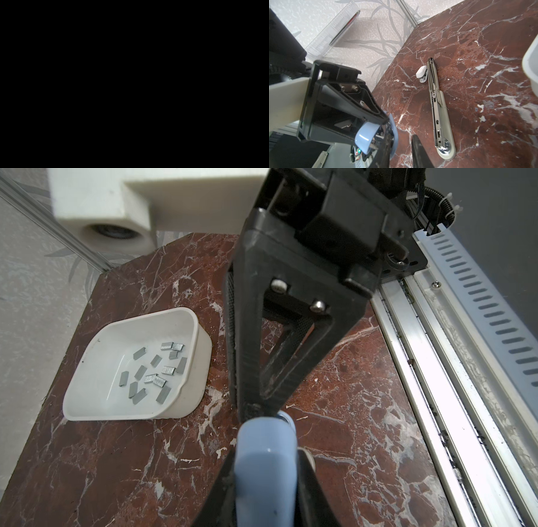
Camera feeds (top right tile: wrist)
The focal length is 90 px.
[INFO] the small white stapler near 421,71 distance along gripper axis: 25.9 cm
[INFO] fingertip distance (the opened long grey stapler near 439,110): 16.5 cm
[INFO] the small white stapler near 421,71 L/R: Right
